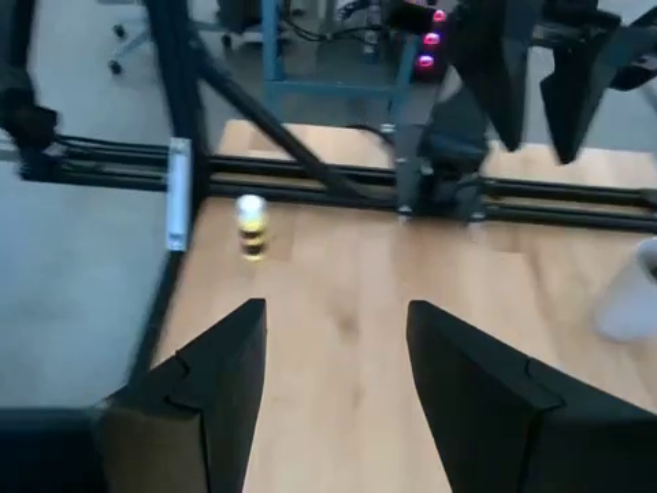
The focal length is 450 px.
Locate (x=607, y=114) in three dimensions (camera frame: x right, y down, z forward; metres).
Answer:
(1.455, -0.692, 2.405)

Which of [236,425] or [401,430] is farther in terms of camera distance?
[401,430]

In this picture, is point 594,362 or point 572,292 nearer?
point 594,362

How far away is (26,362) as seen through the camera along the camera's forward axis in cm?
131.4

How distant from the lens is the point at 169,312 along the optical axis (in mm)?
546

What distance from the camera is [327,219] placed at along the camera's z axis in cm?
66.1

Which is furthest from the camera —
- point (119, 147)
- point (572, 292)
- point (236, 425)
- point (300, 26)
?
point (300, 26)

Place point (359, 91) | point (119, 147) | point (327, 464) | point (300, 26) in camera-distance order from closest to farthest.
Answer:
point (327, 464) < point (119, 147) < point (359, 91) < point (300, 26)

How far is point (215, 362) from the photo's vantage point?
0.071 metres

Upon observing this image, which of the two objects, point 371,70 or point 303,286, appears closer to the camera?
point 303,286

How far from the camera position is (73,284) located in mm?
1498

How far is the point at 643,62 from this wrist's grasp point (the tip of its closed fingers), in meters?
0.296

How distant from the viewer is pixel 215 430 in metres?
0.063

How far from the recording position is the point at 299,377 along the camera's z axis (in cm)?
51.1

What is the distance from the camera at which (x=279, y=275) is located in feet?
1.948

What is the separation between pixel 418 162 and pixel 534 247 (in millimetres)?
210

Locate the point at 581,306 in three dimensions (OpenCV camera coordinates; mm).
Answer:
(331, 78, 604)

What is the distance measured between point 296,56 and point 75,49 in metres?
1.319

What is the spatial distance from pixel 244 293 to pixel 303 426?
0.599 feet

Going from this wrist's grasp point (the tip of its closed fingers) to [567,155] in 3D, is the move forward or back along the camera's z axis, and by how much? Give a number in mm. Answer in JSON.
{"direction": "forward", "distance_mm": 150}

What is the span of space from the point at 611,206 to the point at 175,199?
0.659 meters

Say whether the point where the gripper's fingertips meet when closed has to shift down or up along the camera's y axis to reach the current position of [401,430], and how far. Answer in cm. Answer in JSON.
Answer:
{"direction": "down", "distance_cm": 18.1}

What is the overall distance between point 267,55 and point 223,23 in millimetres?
851

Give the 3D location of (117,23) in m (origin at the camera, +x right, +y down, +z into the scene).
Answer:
(-1.279, -1.345, 2.583)

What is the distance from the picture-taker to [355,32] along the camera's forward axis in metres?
2.217

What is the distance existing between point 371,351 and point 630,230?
45.4cm

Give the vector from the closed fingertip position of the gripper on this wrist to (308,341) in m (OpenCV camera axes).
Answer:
(-0.028, 0.097, 0.429)
